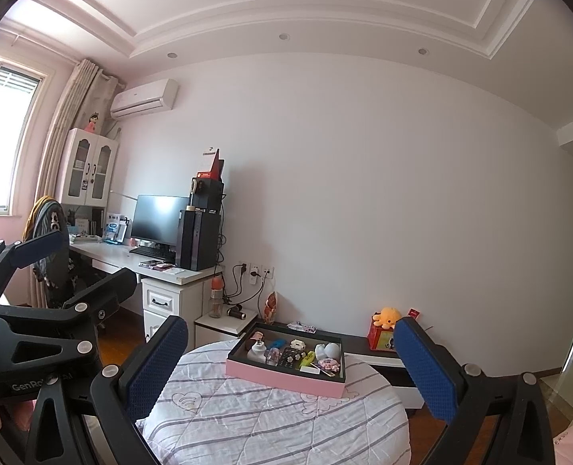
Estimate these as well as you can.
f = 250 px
<question>Judging from the image, how far is the white bottle at (258, 351) from the striped quilted cloth at (277, 422)?
[1] 0.07 metres [2] 0.04 metres [3] 0.22 metres [4] 0.12 metres</question>
<answer>[3]</answer>
<question>For this photo, is the striped quilted cloth at (277, 422) or the white bottle at (258, 351) closer to the camera?
[1] the striped quilted cloth [2] the white bottle</question>
<answer>[1]</answer>
<question>What's the depth to the point at (413, 331)?
[1] 0.05 metres [2] 0.09 metres</question>
<answer>[2]</answer>
<question>Which object, the point at (128, 201) or the point at (399, 78), has more distance to the camera?
[1] the point at (128, 201) [2] the point at (399, 78)</question>
<answer>[1]</answer>
<question>Of the point at (433, 312) and the point at (189, 182), which lies nearer to the camera?
[1] the point at (189, 182) [2] the point at (433, 312)</question>
<answer>[2]</answer>
<question>Calculate the distance from the point at (413, 256) to the point at (399, 78).
[1] 1.42 metres [2] 2.97 metres</question>
<answer>[1]</answer>
<question>How far are the point at (128, 201) and the point at (324, 75) from each other?
[1] 1.39 metres [2] 0.94 metres [3] 2.05 metres</question>
<answer>[3]</answer>
<question>Could you estimate how far the point at (413, 256) is from the camera?
[1] 1.51 metres [2] 5.64 metres [3] 2.92 metres [4] 10.90 metres</question>
<answer>[1]</answer>
